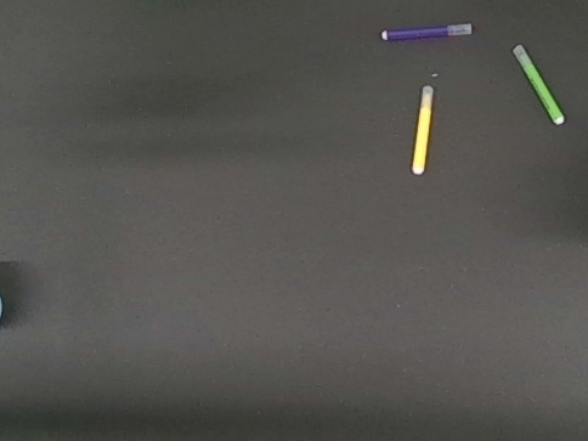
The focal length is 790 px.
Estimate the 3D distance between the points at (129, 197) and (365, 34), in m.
0.415
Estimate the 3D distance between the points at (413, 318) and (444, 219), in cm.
14.2
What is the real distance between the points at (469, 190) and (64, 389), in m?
0.591
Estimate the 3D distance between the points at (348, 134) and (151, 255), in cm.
31.9
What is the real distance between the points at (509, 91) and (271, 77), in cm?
34.9
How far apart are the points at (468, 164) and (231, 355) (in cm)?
41.0
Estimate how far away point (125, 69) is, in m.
1.177
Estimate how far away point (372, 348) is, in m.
1.027
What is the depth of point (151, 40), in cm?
119.6
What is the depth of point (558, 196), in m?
1.084
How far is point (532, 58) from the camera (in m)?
1.152
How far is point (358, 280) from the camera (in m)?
1.058
